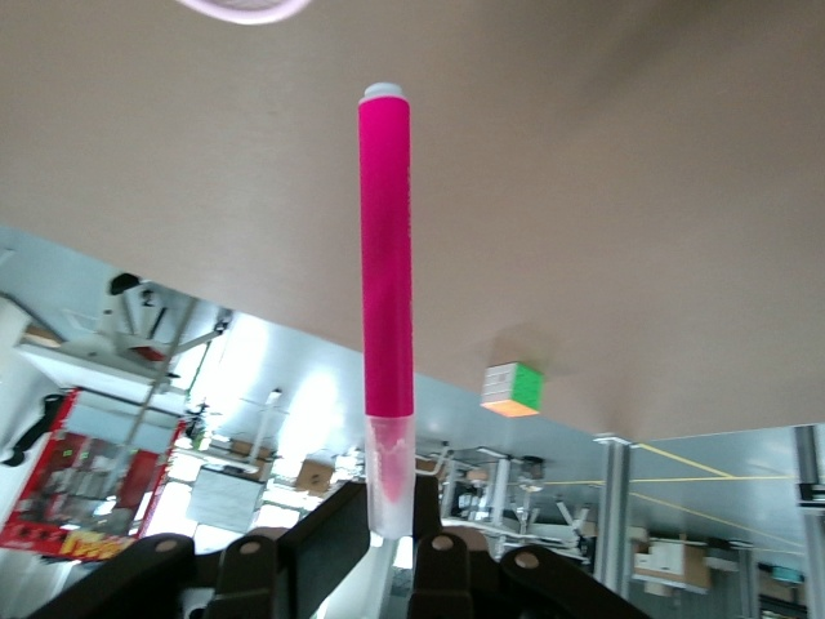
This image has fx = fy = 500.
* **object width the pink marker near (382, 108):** 0.013 m.
